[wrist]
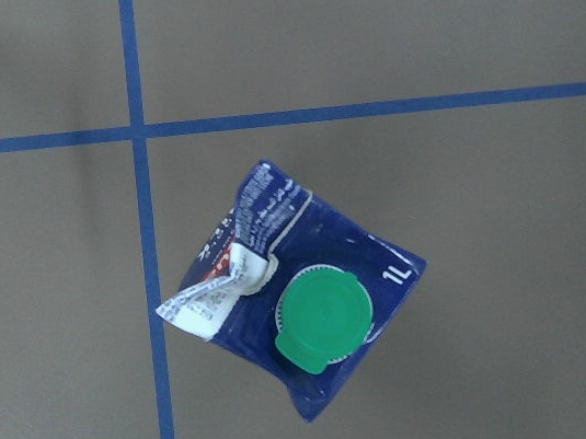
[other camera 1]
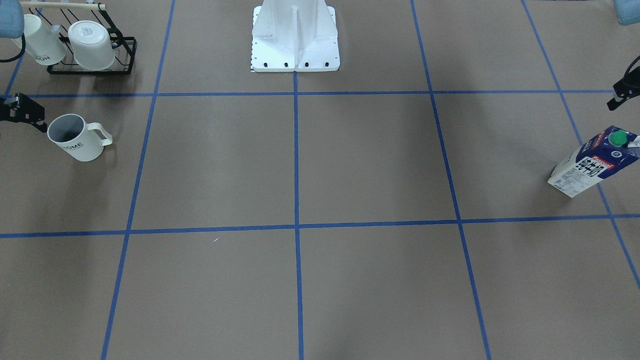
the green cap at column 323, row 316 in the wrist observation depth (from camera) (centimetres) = 17
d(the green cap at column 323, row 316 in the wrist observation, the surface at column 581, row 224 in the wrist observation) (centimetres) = 30
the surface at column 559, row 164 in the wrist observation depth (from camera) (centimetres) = 38
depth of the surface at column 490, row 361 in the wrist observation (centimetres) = 38
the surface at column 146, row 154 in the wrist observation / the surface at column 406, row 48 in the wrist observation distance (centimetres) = 21
